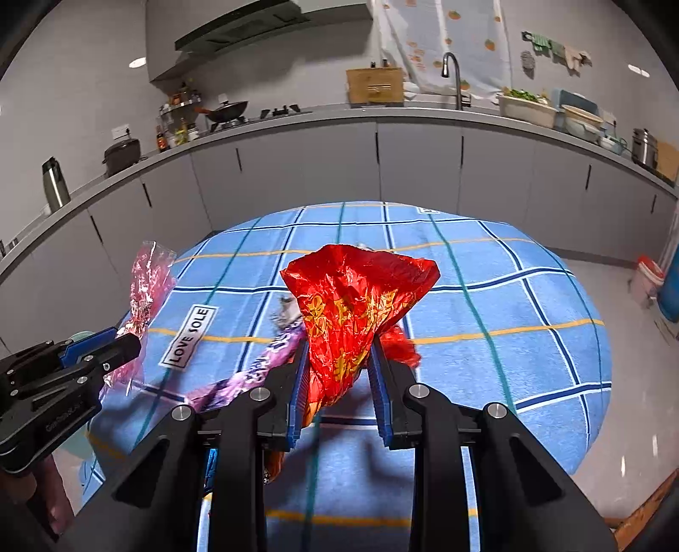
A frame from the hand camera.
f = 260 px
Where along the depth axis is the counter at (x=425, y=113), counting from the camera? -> 39.9 in
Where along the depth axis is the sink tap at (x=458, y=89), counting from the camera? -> 47.1 in
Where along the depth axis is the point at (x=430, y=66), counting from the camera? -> 49.5 in
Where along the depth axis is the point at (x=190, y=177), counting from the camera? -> 59.4 in
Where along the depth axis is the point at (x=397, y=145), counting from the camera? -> 45.8 in
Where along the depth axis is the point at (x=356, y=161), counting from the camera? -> 50.1 in
